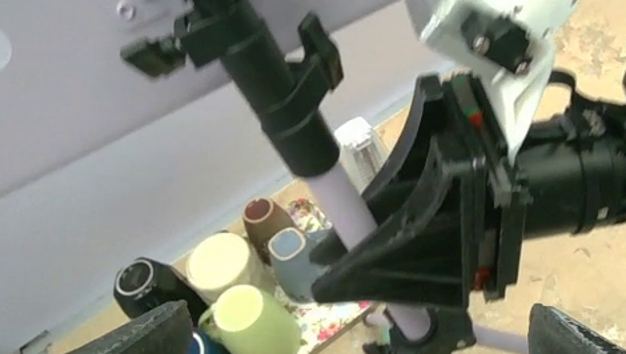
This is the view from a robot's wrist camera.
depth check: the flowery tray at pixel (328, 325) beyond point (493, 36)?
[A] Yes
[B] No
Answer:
[A] Yes
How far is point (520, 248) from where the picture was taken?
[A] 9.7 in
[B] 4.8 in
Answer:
[A] 9.7 in
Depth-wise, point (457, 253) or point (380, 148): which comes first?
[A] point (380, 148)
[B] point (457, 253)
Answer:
[B] point (457, 253)
